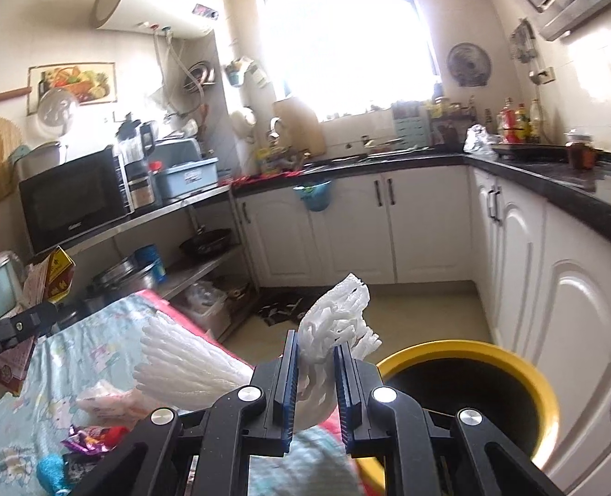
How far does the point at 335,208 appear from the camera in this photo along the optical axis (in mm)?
1423

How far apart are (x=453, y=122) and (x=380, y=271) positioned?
1022 millimetres

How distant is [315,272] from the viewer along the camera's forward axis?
1.612 metres

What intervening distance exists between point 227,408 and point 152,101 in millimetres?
1965

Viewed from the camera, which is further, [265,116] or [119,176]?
[265,116]

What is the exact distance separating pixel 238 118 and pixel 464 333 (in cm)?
186.4

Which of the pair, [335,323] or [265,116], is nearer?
[335,323]

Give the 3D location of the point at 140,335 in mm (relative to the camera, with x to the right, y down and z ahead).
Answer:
(-339, 172, 488)

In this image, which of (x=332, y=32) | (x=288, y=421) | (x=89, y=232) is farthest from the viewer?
(x=332, y=32)

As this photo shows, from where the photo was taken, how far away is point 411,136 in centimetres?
160.3

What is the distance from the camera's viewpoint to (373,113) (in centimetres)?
169.2

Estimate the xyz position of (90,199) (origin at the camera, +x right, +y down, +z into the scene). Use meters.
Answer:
(-0.740, -0.183, 0.759)

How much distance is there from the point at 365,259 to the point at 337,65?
4.615ft

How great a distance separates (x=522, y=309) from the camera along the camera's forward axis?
54.3 cm

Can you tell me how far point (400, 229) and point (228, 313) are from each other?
38.76 inches

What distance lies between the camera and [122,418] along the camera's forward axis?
267 millimetres

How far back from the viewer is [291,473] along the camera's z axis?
0.196m

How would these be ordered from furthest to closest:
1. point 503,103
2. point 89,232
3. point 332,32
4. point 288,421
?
point 332,32 → point 503,103 → point 89,232 → point 288,421

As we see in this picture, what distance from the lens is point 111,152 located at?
0.790m

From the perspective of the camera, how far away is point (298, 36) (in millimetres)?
1726

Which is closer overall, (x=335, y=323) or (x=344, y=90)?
(x=335, y=323)

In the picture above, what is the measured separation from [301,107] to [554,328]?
1911mm

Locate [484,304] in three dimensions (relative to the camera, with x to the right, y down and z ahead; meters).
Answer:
(0.769, 0.232, 1.021)
